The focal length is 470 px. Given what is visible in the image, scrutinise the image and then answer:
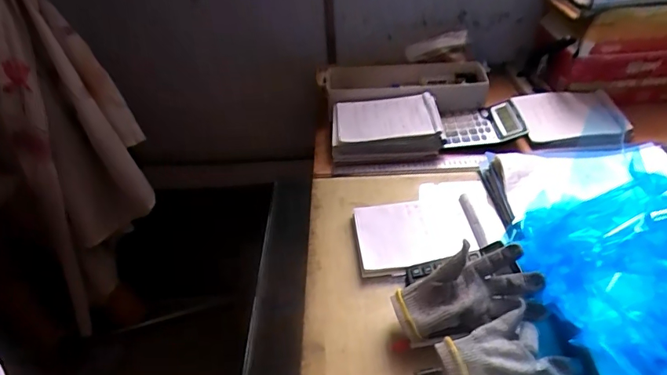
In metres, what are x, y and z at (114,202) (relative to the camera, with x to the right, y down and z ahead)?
(-0.540, 0.038, 1.155)

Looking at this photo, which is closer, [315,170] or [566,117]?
[315,170]

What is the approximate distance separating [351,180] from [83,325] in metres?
1.037

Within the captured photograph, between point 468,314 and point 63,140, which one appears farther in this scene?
point 63,140

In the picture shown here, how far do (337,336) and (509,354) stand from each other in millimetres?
213

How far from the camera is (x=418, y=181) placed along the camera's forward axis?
34.99 inches

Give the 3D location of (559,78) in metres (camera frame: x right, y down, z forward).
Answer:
(0.537, -0.260, 1.114)

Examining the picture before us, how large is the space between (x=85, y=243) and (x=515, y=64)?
4.142ft

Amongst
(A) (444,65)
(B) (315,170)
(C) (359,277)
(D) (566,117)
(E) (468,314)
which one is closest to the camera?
(E) (468,314)

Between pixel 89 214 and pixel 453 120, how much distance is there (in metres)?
0.917

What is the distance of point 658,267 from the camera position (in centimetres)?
52.7

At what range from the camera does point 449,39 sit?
4.060 ft

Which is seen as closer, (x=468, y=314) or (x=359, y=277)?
(x=468, y=314)

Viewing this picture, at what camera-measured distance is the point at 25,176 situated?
1149 millimetres

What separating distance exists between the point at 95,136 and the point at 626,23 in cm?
124.0

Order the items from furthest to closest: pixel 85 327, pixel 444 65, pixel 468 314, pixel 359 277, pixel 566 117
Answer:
1. pixel 85 327
2. pixel 444 65
3. pixel 566 117
4. pixel 359 277
5. pixel 468 314

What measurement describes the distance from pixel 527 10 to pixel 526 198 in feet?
2.509

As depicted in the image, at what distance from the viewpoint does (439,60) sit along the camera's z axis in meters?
1.198

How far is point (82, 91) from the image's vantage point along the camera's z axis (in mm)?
1068

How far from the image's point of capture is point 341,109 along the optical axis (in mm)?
1041

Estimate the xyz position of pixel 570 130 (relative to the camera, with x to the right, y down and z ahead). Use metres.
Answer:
(0.507, -0.122, 1.006)

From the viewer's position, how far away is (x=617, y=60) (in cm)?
108.7

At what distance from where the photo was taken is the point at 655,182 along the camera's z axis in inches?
22.19
